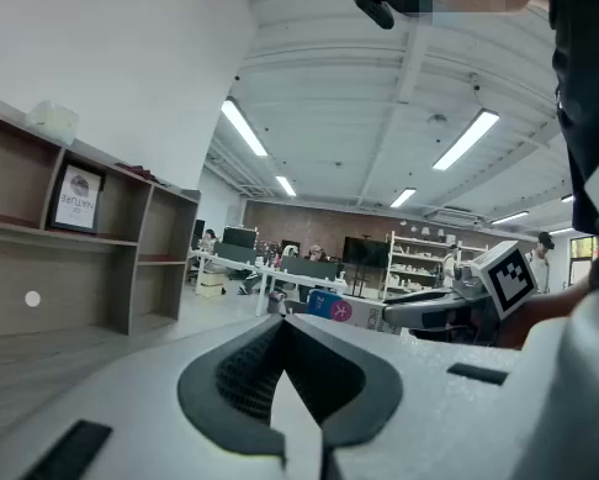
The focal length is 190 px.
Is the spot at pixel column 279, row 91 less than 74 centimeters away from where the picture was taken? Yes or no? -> no
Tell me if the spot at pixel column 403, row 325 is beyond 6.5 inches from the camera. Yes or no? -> yes
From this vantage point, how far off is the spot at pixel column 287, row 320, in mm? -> about 101 millimeters
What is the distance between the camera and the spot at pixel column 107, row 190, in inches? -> about 16.5 inches
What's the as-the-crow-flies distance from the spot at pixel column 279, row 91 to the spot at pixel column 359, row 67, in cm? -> about 94.7 centimeters
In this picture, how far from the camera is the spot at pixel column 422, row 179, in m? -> about 3.267 meters
